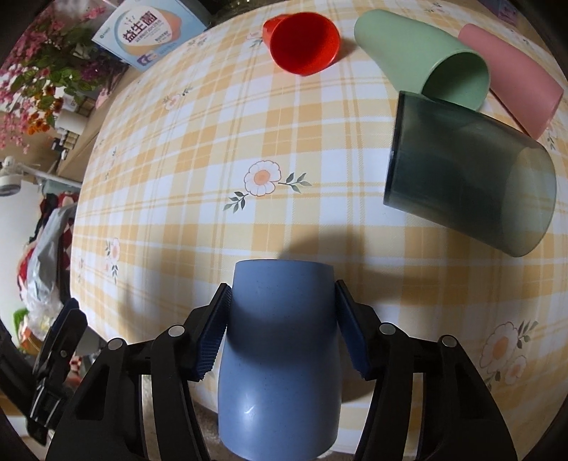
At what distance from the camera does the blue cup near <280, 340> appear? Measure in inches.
Approximately 3.4 in.
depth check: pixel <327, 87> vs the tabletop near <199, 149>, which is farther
The tabletop near <199, 149>, by depth.
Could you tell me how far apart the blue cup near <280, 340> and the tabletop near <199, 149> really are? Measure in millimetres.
Best guess: 193 mm.
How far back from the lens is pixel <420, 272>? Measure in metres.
Looks like 0.115 m.
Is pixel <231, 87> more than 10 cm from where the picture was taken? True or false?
True.
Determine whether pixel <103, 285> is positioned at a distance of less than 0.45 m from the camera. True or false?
True.
